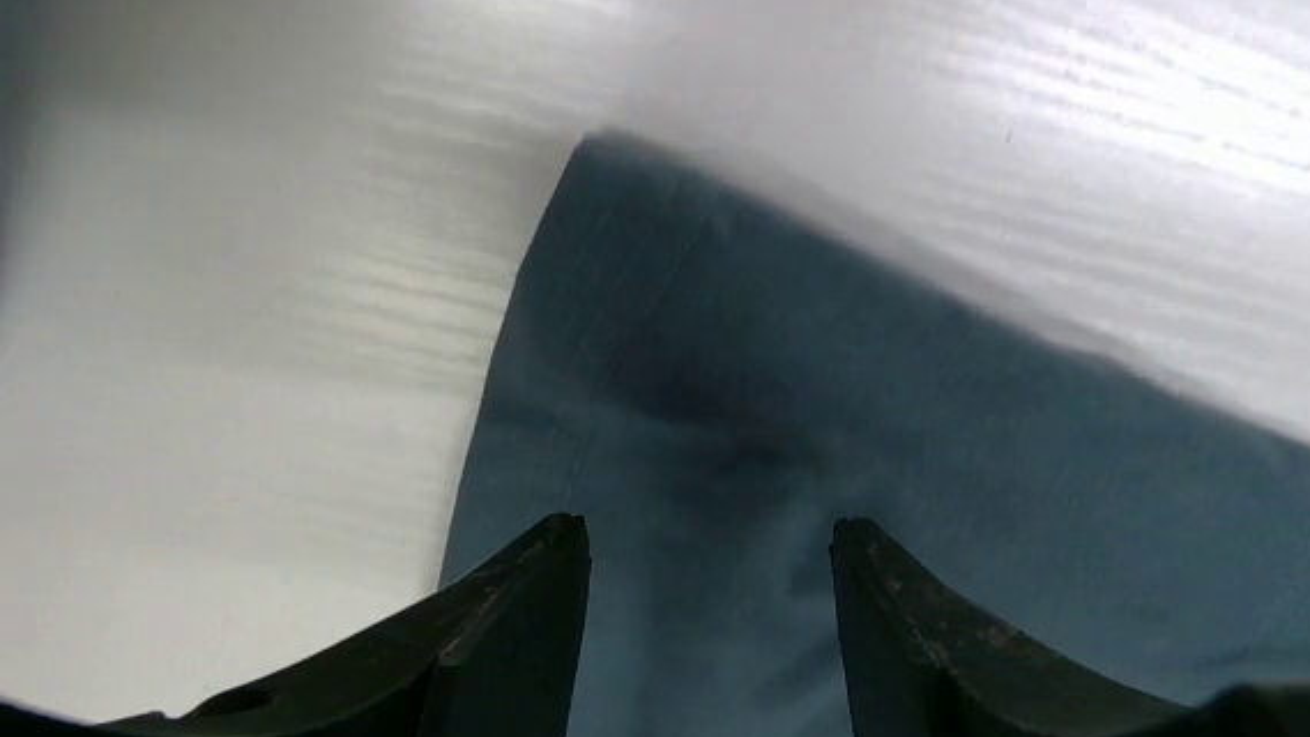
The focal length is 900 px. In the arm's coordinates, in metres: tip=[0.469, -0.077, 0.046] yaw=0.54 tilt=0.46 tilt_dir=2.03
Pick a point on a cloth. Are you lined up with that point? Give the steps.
Cloth: pixel (714, 383)
Where the gripper would land: (707, 456)
Error right in the picture ≈ 0.002 m
Error up in the picture ≈ 0.015 m
Picture right, in the arm's axes = (cos(yaw), sin(yaw)) = (cos(0.54), sin(0.54)) = (0.858, 0.514)
Picture up, in the arm's axes = (-sin(yaw), cos(yaw)) = (-0.514, 0.858)
Move = error right · picture right + error up · picture up = 0.002 · (0.858, 0.514) + 0.015 · (-0.514, 0.858) = (-0.006, 0.014) m
Goal = tip + move = (0.469, -0.077) + (-0.006, 0.014) = (0.463, -0.063) m
Distance to move = √((-0.006)² + 0.014²) = 0.015 m
Lined up (within 0.02 m)? 0.015 < 0.02, so yes
